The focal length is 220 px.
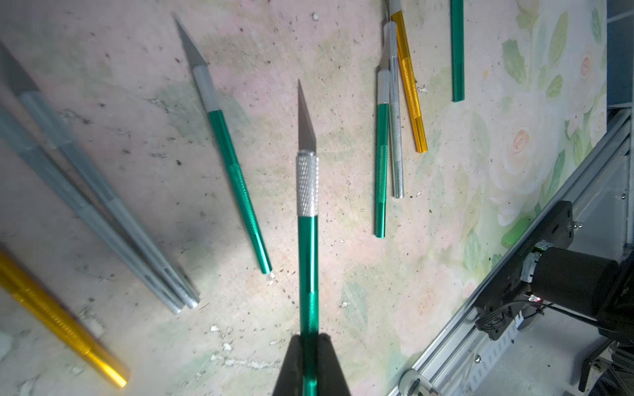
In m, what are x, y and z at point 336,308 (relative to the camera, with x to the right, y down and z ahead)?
(0.021, 0.073, 0.178)

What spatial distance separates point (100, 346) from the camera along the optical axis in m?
0.12

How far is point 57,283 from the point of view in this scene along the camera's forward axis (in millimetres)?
106

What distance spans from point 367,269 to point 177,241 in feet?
0.45

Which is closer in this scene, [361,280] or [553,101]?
[361,280]

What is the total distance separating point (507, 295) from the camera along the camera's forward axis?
0.877 ft

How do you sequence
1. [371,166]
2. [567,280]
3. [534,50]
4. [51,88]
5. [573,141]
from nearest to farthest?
[51,88], [371,166], [534,50], [567,280], [573,141]

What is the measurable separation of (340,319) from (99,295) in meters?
0.15

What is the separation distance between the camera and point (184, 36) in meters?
0.11

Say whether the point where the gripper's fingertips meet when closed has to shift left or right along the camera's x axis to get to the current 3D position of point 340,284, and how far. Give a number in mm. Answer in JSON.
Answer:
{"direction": "right", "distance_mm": 24}

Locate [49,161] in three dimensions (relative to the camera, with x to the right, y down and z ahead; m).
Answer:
(-0.113, -0.020, 0.096)

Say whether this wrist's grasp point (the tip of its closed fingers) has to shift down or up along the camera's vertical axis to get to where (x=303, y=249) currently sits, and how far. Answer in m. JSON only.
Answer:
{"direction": "up", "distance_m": 0.038}

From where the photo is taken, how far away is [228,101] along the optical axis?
0.12 metres

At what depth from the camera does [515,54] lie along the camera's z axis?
0.21 m

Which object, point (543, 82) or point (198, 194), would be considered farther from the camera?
point (543, 82)

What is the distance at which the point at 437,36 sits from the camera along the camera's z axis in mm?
172

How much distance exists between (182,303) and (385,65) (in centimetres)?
19.3

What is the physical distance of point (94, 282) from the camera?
11.1cm

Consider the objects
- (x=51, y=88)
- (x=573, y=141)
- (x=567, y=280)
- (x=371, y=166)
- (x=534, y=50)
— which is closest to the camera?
(x=51, y=88)

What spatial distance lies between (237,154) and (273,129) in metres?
0.03

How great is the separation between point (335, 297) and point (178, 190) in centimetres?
13.0

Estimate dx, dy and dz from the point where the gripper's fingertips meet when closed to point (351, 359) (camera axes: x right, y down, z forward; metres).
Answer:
(0.036, 0.071, 0.100)

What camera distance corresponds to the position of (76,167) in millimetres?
100

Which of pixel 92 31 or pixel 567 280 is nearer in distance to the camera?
pixel 92 31

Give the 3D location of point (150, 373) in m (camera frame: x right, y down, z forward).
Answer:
(-0.094, 0.089, 0.130)

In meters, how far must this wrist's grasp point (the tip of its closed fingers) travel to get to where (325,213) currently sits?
0.08
